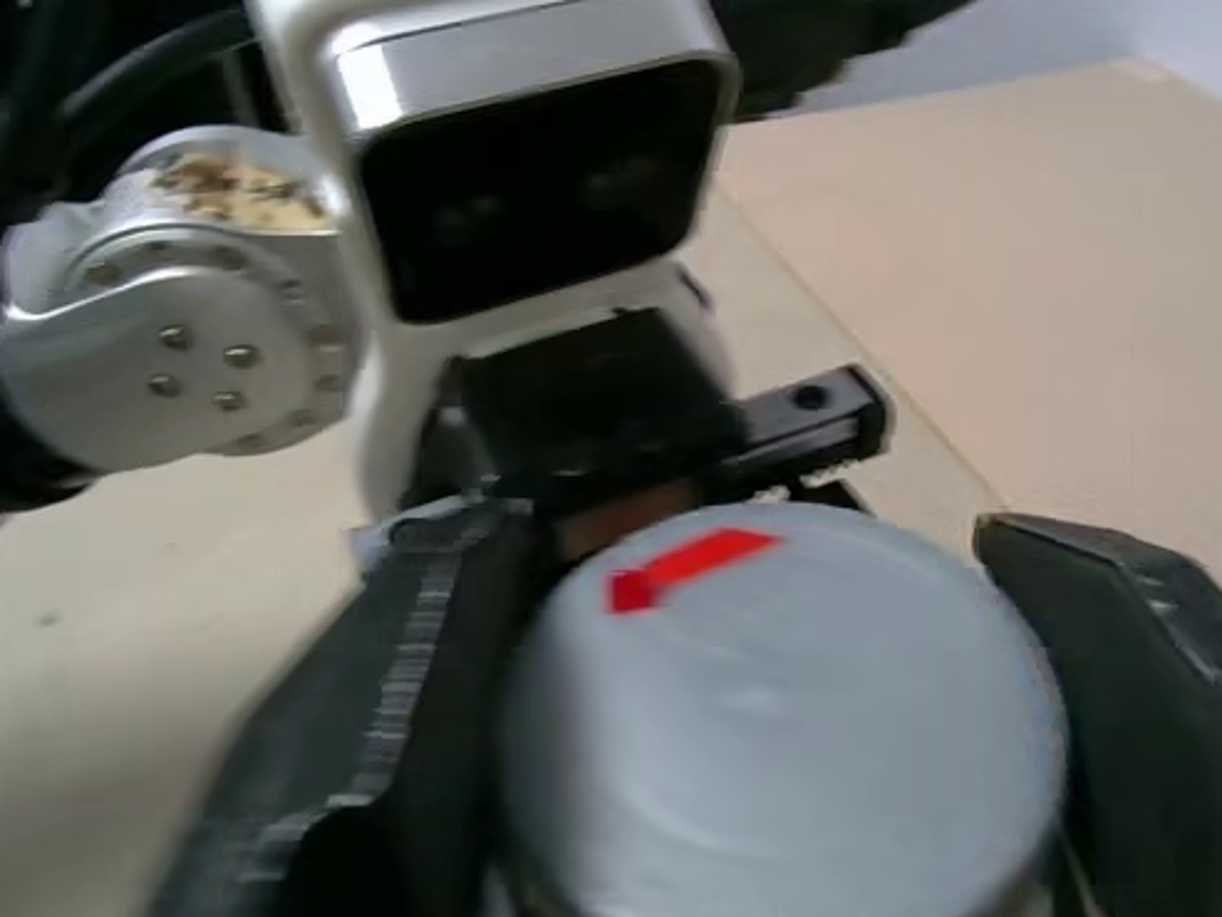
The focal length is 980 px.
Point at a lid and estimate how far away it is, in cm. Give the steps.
Location: (777, 719)
Edges: (513, 671), (1059, 820)
Size in pixels = √((1059 − 513)² + (820 − 671)²) = 566 px
Real size ≈ 4.5 cm
Depth = focal length × real size / size in pixels = 980 × 4.5 / 566 = 7.8 cm
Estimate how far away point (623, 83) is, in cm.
10.2
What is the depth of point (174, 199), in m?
0.176
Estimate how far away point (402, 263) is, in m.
0.114
